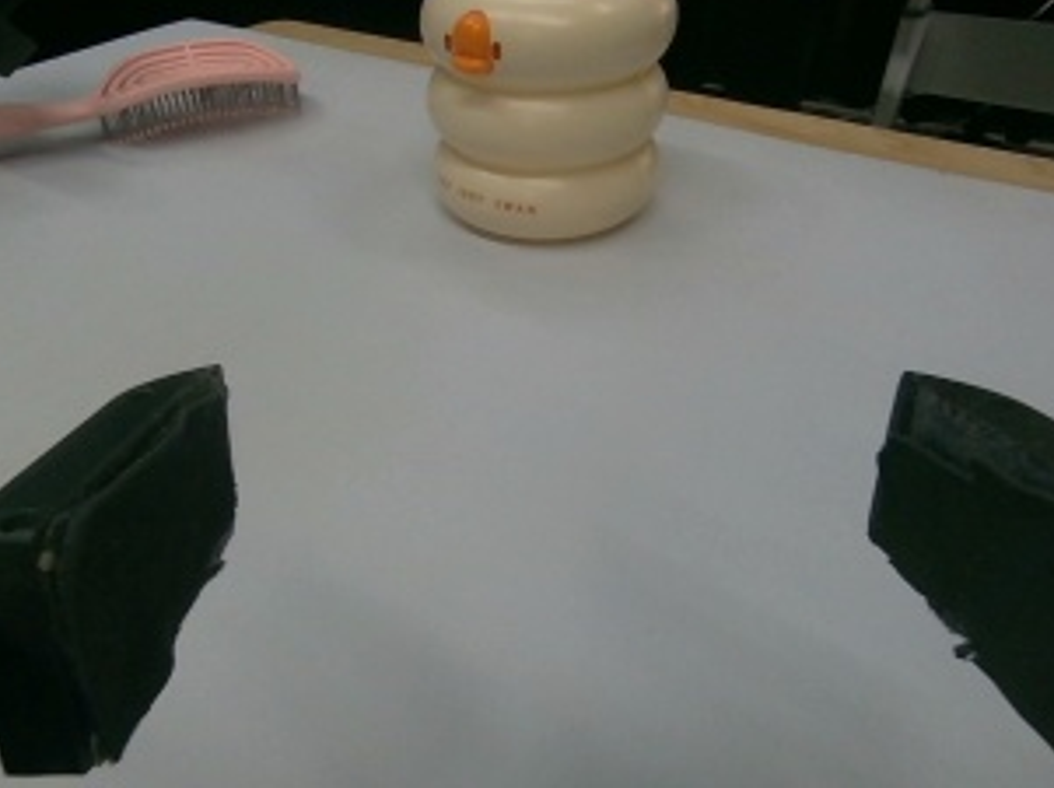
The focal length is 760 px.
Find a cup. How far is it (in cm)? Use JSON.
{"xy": [548, 96], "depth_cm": 28.8}
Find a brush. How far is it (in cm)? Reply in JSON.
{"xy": [110, 103], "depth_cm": 42.4}
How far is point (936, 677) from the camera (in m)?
0.171
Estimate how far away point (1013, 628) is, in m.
0.071
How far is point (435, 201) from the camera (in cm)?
36.5
